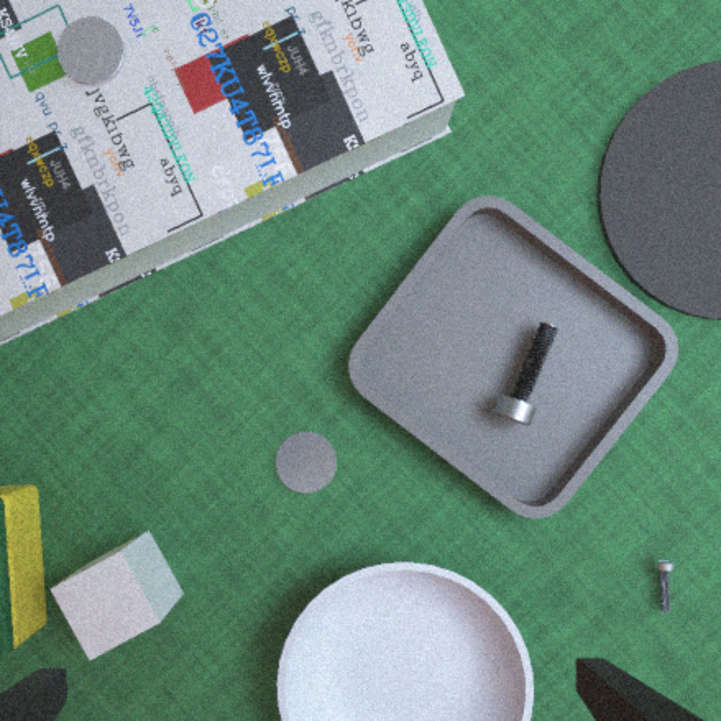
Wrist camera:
Tell me the distance from the camera to the point at (x=554, y=436). Reply in plain English.
=> Roughly 251mm from the viewpoint.
Between the bowl @ (x=404, y=688) and the cube @ (x=119, y=595), how far is it? Reply in plain English.
=> ~122mm
Estimate depth: the coin @ (x=306, y=462). Reply in plain English.
=> Close to 251mm.
Let me know the depth of the tray @ (x=485, y=342). Reply in plain English.
=> Close to 251mm.
distance from camera to the bolt @ (x=528, y=378)? Reply in plain English.
=> About 241mm.
Tell me how far into the scene the cube @ (x=119, y=595) sits, measured from the camera. Reply in plain English.
=> It's roughly 221mm from the lens.
How far away from the viewer does the bowl @ (x=404, y=688) sit? Reply in plain English.
=> Depth: 247mm.
